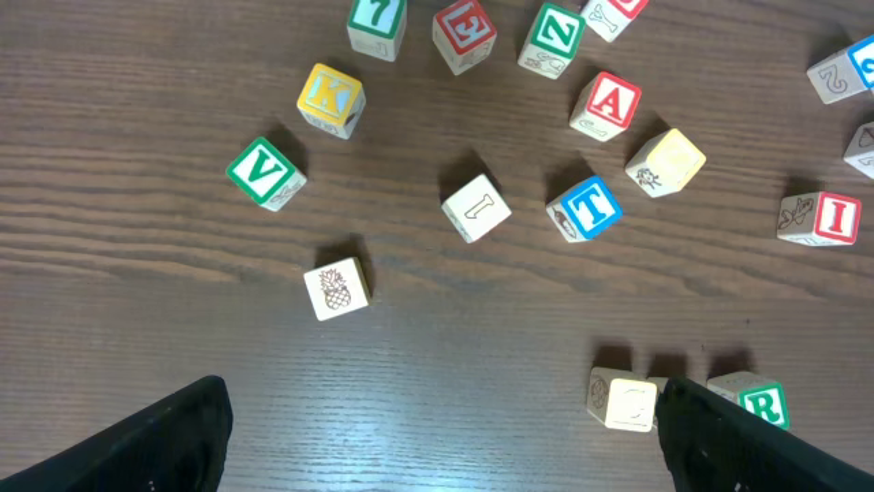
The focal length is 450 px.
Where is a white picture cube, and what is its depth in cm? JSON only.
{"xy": [821, 216], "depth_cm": 28.5}
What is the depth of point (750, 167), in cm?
31.5
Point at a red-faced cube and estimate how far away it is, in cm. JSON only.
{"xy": [602, 115], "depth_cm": 27.7}
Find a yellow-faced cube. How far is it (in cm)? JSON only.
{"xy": [332, 101], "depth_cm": 26.3}
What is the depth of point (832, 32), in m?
0.325
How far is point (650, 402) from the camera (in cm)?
27.2
